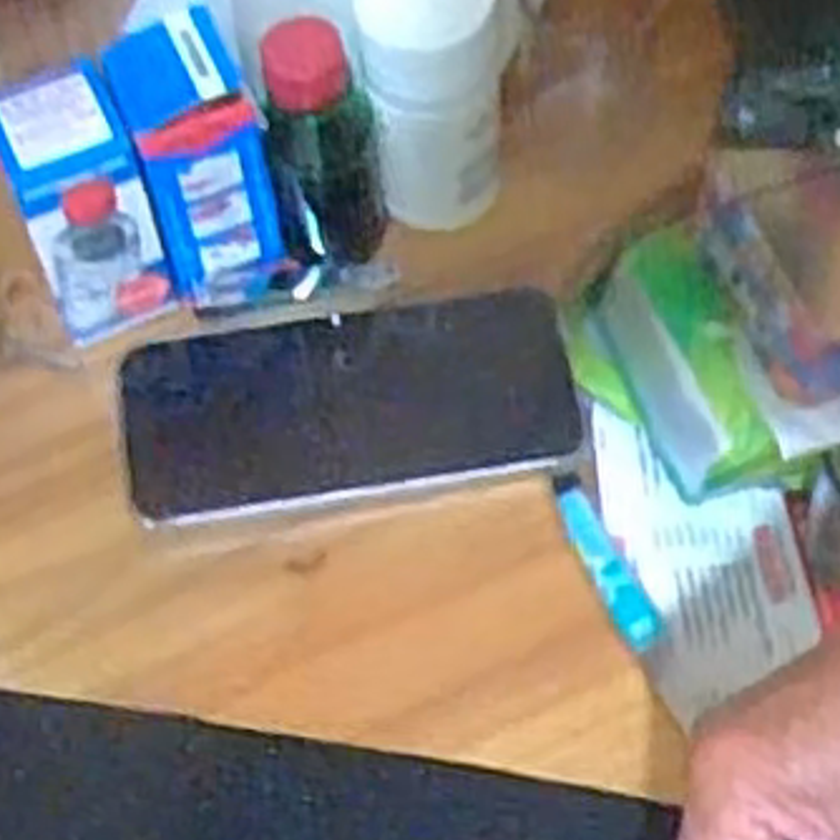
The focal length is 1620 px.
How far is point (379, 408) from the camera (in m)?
0.581
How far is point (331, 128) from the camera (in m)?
0.567
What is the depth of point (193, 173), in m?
0.556
